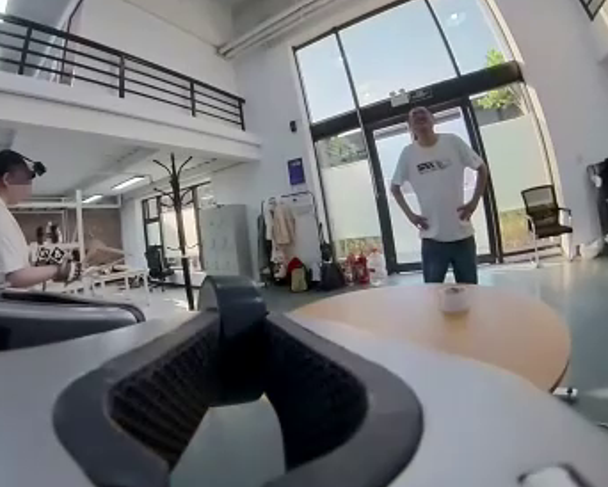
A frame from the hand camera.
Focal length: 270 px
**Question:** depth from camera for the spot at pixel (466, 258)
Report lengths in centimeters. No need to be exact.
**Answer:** 212 cm

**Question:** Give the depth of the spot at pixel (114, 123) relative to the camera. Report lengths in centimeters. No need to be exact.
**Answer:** 241 cm

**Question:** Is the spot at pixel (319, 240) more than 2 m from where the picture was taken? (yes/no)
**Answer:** Yes

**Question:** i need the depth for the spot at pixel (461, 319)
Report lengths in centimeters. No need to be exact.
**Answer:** 92 cm

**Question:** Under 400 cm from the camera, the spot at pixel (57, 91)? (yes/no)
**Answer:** Yes

